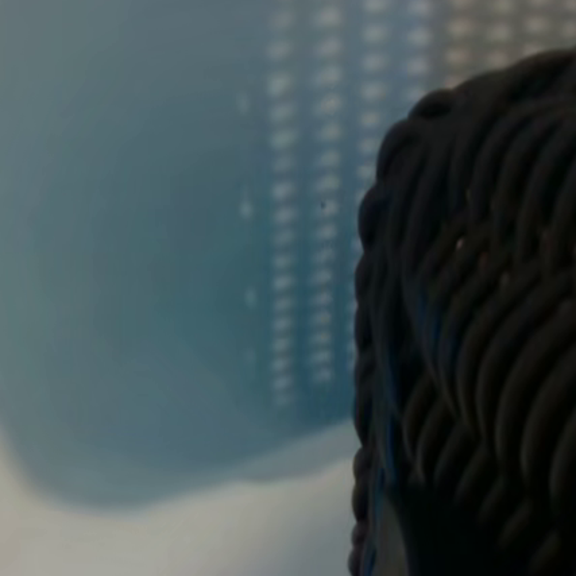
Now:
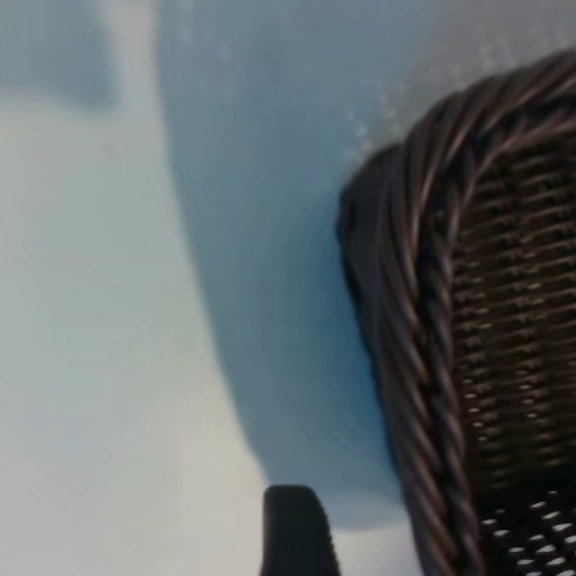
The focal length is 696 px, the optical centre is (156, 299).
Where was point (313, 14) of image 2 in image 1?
out of view
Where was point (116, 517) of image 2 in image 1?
out of view
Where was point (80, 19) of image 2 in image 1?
out of view
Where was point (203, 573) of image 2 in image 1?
out of view
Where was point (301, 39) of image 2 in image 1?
out of view
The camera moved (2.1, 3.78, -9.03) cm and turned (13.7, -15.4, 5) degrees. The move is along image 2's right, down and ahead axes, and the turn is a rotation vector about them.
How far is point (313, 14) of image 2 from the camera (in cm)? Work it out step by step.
Match in image 1: out of view, so can't triangulate
Depth by eye ≈ 24.2 cm
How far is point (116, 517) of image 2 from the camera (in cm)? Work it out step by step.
Match in image 1: out of view, so can't triangulate
Depth by eye ≈ 27.2 cm
